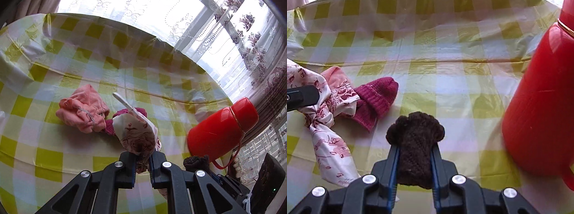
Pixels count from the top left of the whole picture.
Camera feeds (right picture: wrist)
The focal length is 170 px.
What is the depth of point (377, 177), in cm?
8.0
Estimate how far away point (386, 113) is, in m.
0.26
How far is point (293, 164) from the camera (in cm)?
20.3
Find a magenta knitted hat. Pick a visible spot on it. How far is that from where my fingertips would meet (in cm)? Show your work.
Where the fingertips would meet: pixel (416, 151), depth ≈ 12.9 cm
Magenta knitted hat: pixel (376, 98), depth ≈ 23.4 cm
Ahead = object depth - fingertip depth = 23.4 - 12.9 = 10.5 cm
Right of the fingertips ≈ -5.5 cm
Down from the fingertips ≈ -4.5 cm
Distance = √(ahead² + right² + down²) = √(10.5² + (-5.5)² + (-4.5)²) = 12.7 cm
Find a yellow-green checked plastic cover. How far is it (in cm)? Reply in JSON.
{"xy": [440, 66], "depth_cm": 34.3}
